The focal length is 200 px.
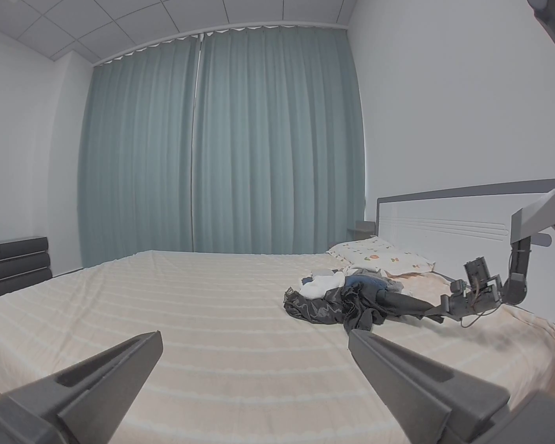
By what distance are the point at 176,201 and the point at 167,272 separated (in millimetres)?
1097

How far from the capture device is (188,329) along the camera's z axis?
0.490m

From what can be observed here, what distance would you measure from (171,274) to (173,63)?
2359 millimetres

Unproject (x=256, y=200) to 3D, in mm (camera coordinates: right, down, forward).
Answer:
(-193, -207, 1920)

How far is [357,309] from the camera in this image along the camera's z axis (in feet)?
1.926

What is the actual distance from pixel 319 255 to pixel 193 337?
1.214 m

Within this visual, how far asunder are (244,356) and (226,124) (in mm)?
1985

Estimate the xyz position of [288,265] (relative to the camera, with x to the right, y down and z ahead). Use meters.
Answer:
(0.070, 0.272, 1.261)

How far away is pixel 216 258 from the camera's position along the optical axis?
140.2cm

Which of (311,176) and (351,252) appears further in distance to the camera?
(311,176)

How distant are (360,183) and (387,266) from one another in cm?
117.5

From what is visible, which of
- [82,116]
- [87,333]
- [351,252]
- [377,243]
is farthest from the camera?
[82,116]

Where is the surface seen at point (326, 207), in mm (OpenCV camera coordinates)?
(466, -143, 1957)

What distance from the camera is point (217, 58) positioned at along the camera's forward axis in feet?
6.013

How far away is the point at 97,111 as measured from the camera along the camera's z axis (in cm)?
179.8

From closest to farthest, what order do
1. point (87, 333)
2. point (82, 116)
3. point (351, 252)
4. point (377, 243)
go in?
point (87, 333), point (351, 252), point (377, 243), point (82, 116)

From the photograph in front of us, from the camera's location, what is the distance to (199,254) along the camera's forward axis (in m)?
1.539

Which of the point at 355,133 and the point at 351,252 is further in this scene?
the point at 355,133

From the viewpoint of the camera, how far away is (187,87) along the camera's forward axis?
1836mm

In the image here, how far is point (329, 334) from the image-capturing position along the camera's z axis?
1.644 feet

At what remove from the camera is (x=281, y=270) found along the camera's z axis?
114.3cm

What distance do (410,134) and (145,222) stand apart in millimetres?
2447

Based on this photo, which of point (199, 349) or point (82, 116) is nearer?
point (199, 349)
